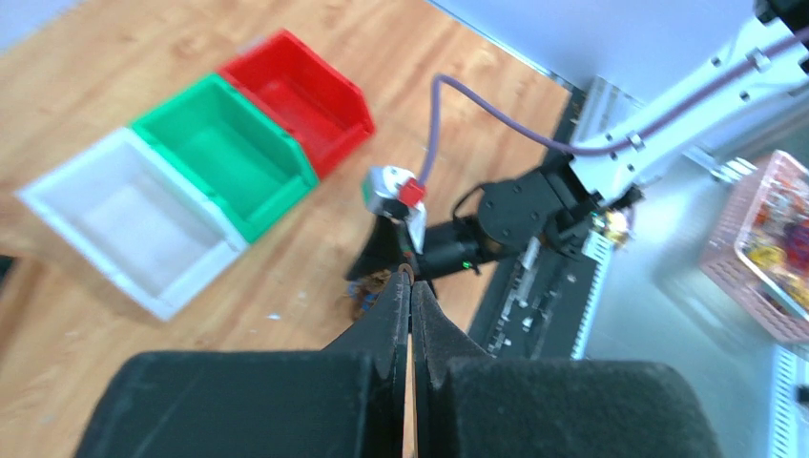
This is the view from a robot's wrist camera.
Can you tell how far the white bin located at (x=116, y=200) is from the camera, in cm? 50
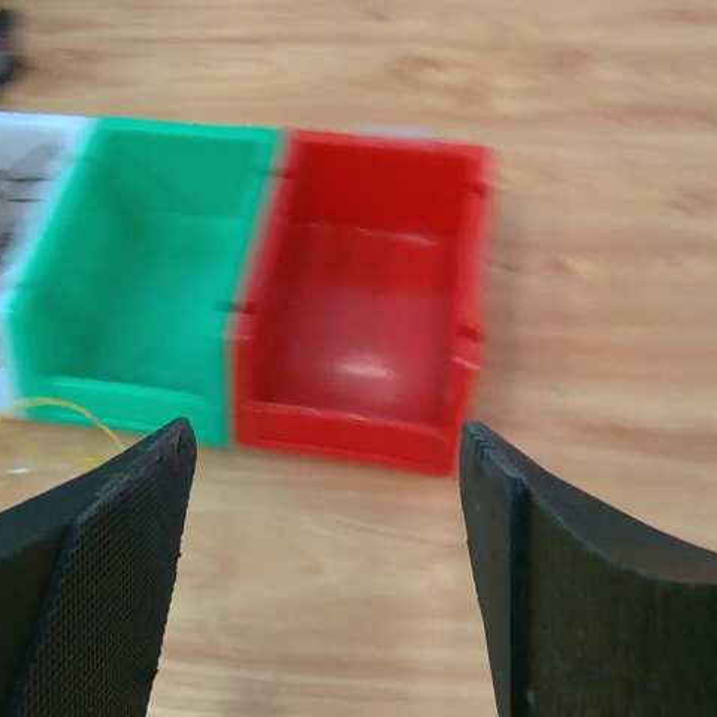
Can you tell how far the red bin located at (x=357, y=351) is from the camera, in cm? 39
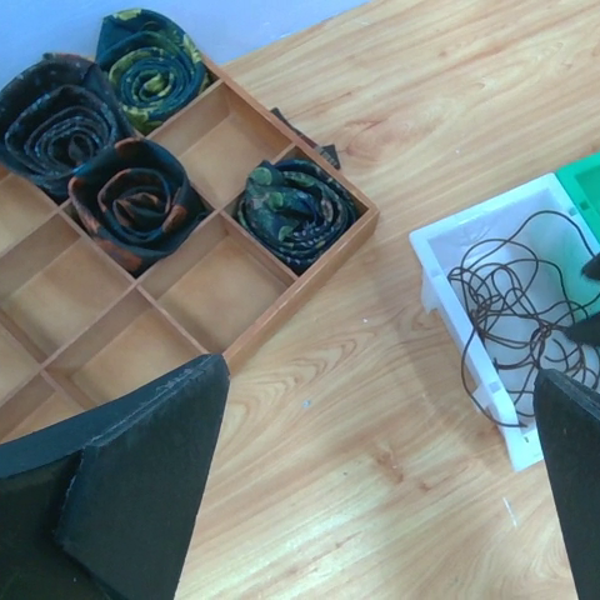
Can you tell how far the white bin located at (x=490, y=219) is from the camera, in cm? 41
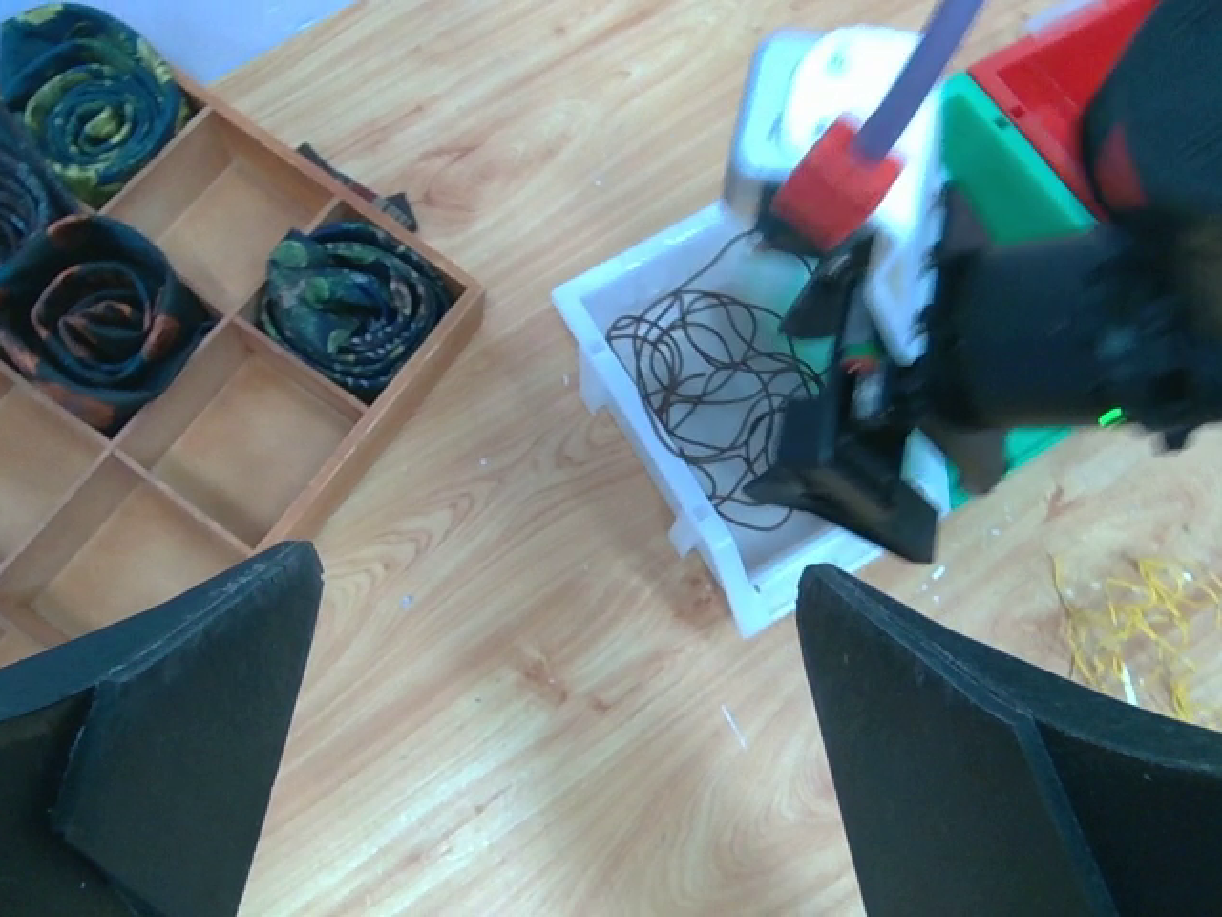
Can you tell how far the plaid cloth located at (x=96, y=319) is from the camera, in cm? 40
